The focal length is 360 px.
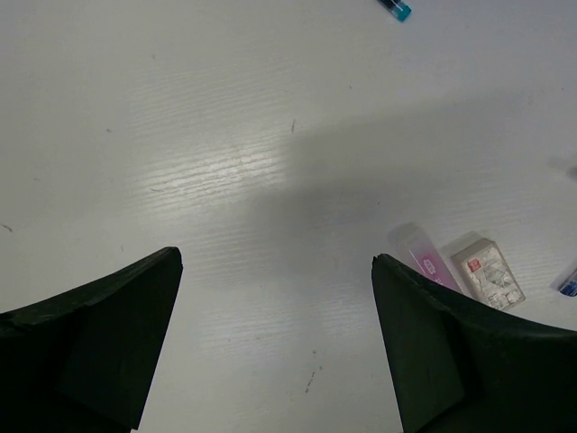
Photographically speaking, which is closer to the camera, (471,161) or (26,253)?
(471,161)

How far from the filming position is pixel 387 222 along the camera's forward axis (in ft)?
0.900

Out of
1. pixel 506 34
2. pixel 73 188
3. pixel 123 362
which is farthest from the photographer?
pixel 73 188

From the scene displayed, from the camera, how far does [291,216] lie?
275 millimetres

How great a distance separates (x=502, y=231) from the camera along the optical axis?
0.273m

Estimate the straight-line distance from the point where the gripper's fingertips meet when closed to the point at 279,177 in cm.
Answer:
13.1

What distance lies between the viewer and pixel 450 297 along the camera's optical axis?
0.094 m

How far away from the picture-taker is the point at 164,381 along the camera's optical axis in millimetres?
301

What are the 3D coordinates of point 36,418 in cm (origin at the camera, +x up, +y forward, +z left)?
(-4.0, 7.1, 5.1)

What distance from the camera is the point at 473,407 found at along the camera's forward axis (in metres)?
0.069

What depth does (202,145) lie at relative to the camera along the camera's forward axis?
268 mm

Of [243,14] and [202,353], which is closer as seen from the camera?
[243,14]

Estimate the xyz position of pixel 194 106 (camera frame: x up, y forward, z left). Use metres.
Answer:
(0.084, 0.264, 0.071)

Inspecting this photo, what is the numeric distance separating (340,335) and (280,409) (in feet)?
0.281

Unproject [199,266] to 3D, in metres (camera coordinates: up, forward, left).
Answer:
(-0.037, 0.284, 0.071)

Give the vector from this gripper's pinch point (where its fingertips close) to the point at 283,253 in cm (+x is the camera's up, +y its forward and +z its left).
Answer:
(-1.0, 13.1, -0.2)

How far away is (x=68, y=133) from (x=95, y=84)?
0.143 ft

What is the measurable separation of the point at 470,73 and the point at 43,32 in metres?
0.314

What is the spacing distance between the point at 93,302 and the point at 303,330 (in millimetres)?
223

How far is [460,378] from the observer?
0.238 feet

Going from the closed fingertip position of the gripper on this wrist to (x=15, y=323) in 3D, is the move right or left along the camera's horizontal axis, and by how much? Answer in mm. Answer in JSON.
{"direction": "left", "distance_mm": 49}

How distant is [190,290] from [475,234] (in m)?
0.230

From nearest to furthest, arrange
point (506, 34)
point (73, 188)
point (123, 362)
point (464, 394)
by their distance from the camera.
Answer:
point (464, 394), point (123, 362), point (506, 34), point (73, 188)

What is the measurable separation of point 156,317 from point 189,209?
16.0 cm

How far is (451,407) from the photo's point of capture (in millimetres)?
77

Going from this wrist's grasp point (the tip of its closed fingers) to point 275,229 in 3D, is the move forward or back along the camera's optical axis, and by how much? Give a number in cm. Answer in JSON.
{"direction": "forward", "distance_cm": 12.8}
